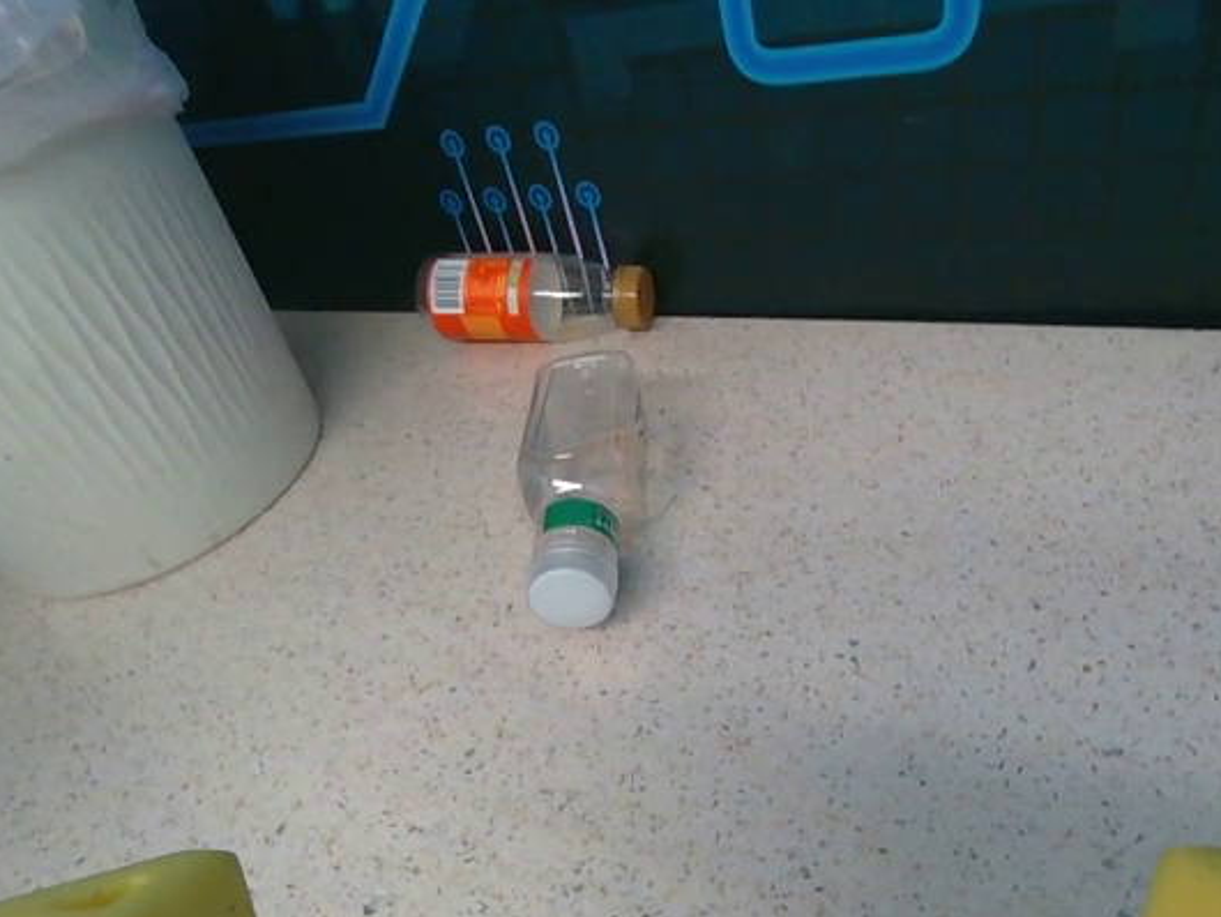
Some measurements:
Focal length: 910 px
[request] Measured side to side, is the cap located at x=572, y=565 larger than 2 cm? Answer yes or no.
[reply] Yes.
